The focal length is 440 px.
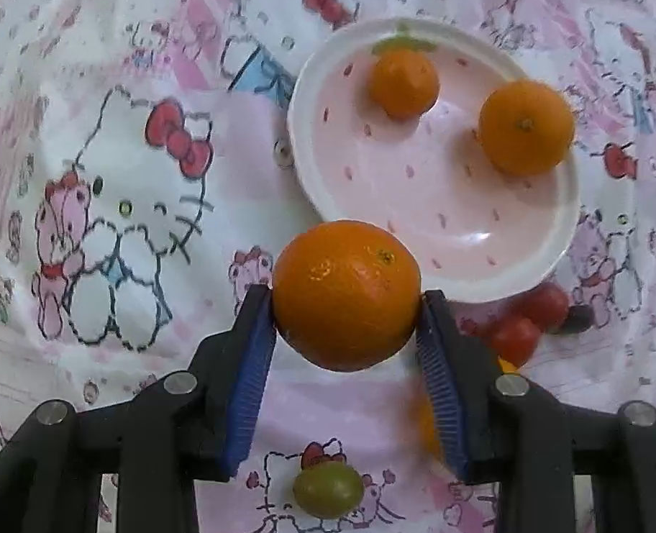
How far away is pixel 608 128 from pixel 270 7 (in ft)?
0.915

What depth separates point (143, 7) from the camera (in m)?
0.224

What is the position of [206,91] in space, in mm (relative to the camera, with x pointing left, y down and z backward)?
(69, -96, -228)

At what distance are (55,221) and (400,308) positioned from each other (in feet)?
0.597

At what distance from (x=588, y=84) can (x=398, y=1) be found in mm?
175

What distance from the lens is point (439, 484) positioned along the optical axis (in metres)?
0.217

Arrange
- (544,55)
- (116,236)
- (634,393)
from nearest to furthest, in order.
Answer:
(116,236), (634,393), (544,55)

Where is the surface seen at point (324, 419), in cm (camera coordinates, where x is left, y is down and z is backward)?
(0.2, 7.8, -21.5)

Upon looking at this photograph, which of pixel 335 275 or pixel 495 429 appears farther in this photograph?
pixel 335 275

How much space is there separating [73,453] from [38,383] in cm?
15.1

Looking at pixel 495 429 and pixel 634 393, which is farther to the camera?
pixel 634 393

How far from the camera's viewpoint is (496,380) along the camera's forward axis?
0.082 m

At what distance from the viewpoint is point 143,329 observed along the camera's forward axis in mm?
195

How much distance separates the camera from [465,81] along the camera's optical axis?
28.6 centimetres

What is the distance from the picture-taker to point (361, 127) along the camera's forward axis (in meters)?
0.266

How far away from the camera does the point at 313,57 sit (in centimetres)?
24.1

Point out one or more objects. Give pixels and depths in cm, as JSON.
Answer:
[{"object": "crowded plate", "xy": [334, 186], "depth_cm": 24.3}]

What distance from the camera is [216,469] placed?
7.1 centimetres
